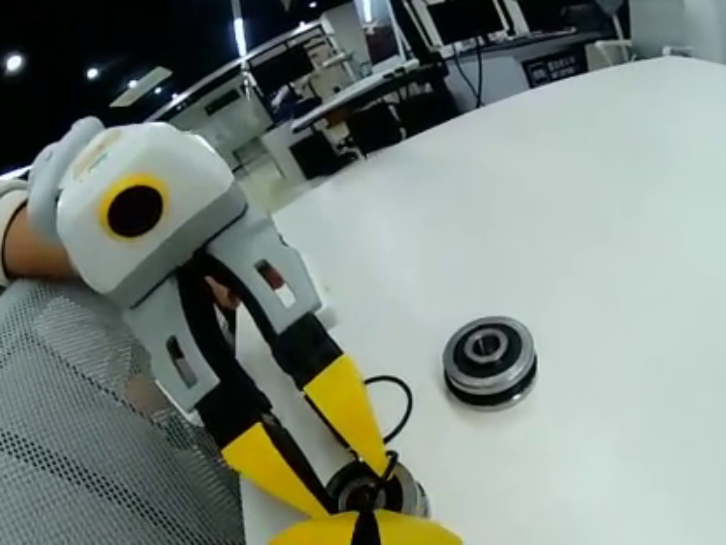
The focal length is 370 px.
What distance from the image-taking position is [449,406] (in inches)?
6.23

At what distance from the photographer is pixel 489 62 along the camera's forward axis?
1831mm

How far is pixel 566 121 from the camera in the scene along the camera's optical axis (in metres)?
0.395

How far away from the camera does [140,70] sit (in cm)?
361.6

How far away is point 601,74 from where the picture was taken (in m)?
0.572

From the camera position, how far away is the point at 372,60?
82.6 cm

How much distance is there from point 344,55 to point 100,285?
14.386ft

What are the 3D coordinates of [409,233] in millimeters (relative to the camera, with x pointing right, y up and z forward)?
(39, 34, 313)

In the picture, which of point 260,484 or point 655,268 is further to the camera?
point 655,268

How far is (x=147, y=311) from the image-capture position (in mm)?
148

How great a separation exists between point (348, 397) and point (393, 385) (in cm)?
6.4

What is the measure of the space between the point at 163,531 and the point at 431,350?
19.5 centimetres

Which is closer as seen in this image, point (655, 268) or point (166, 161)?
point (166, 161)

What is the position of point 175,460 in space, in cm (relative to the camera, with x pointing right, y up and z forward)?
(-13.4, -12.8, 21.3)

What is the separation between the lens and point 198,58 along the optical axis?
4042 millimetres

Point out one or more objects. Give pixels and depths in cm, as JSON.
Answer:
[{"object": "small metal wheel", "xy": [363, 484], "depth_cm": 12.2}]

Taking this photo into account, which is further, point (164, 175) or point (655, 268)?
point (655, 268)

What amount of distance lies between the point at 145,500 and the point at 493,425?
0.204 metres
